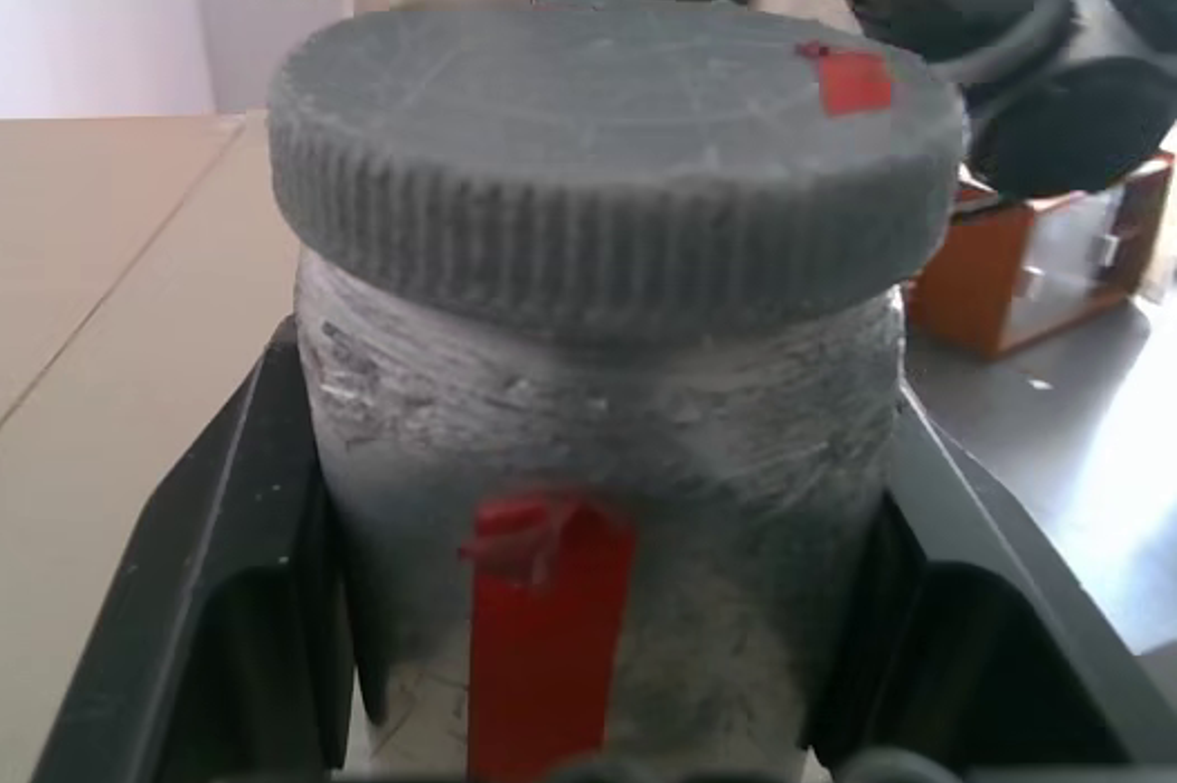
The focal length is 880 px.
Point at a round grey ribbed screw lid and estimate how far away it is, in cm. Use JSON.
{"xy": [681, 189], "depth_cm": 5.0}
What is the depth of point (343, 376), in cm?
6.0
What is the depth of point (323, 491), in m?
0.066
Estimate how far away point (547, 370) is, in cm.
5.4
